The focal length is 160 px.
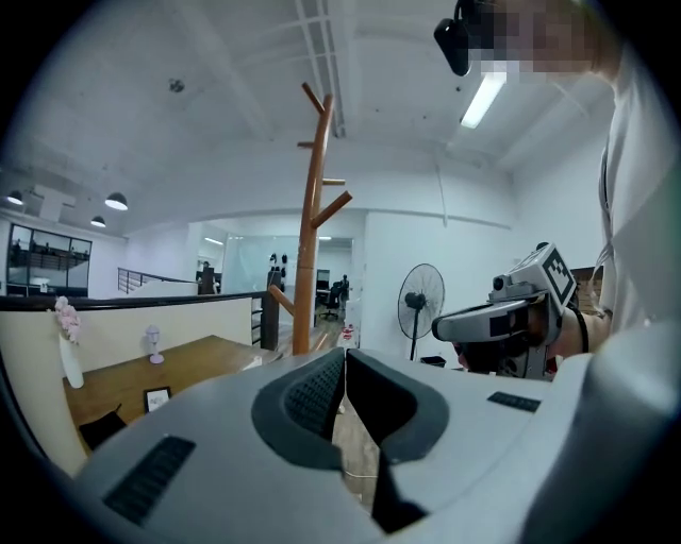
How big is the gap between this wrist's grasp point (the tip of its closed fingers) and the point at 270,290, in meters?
0.28

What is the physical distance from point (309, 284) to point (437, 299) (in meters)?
1.72

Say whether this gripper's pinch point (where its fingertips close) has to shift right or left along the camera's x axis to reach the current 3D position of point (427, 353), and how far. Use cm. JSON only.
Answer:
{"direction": "right", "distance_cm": 106.1}

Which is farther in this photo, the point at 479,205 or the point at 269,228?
the point at 269,228

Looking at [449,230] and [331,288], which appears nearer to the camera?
[449,230]

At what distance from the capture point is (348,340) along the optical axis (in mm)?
2097

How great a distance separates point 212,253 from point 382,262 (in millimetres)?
4675

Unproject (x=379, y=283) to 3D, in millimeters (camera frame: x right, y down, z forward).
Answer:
(457, 161, 1975)

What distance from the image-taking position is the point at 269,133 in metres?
2.10

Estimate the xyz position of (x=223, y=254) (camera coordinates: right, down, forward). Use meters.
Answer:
(-3.256, -0.438, 3.810)

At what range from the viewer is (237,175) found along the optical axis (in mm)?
2218

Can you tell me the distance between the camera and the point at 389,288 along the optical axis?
195.9 cm

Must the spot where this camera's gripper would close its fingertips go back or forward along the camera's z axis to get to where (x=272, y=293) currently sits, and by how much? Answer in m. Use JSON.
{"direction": "forward", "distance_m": 0.219}

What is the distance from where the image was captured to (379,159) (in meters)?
2.04

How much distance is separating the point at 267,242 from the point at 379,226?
11.107 ft

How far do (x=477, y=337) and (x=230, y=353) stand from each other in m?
1.12

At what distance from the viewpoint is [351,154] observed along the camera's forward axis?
2.08 metres

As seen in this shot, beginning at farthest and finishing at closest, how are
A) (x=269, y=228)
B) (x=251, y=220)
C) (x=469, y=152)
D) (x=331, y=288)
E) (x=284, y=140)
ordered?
1. (x=331, y=288)
2. (x=269, y=228)
3. (x=251, y=220)
4. (x=284, y=140)
5. (x=469, y=152)

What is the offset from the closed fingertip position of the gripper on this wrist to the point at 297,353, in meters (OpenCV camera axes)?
(-0.093, 0.103, 0.166)

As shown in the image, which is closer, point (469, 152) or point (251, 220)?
point (469, 152)

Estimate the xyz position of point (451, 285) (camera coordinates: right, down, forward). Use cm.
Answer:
(142.8, 19.7, 187.1)

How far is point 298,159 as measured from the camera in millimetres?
2140

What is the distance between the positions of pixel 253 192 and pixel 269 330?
2.08m

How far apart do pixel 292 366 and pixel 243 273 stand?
500.2 cm

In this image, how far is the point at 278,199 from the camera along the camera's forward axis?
2.13 m

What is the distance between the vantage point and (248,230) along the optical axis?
404.8 centimetres

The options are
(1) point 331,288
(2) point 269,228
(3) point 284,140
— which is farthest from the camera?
(1) point 331,288
